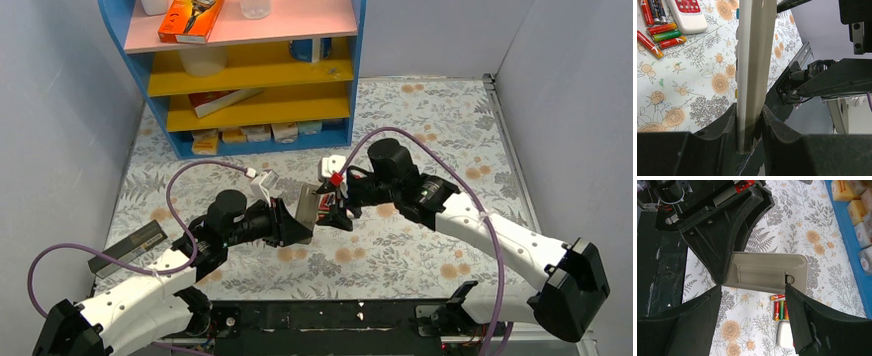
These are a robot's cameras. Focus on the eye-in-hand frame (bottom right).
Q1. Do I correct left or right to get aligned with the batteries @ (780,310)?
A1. right

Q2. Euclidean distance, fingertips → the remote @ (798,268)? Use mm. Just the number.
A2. 52

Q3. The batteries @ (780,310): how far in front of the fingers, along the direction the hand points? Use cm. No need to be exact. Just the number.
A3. 6

